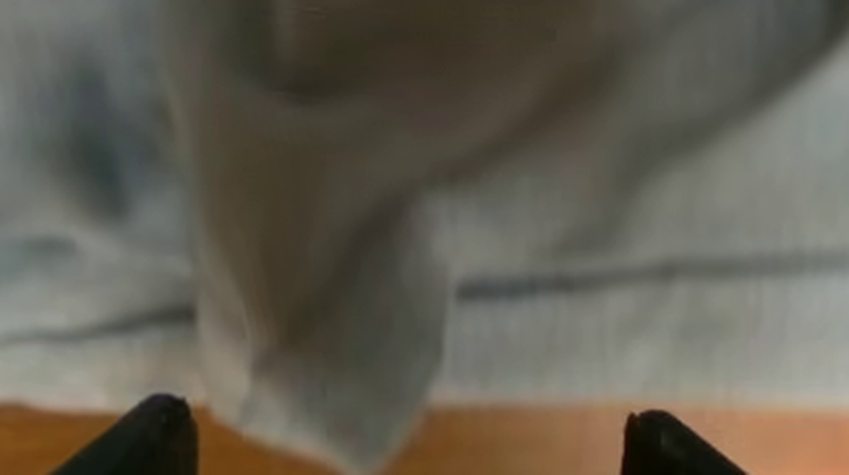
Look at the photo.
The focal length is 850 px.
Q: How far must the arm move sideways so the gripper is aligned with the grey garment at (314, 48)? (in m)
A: For the grey garment: 0.012 meters left.
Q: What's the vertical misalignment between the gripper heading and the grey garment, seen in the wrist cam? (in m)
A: 0.036 meters up in the tool frame.
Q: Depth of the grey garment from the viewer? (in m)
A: Maybe 0.107 meters.
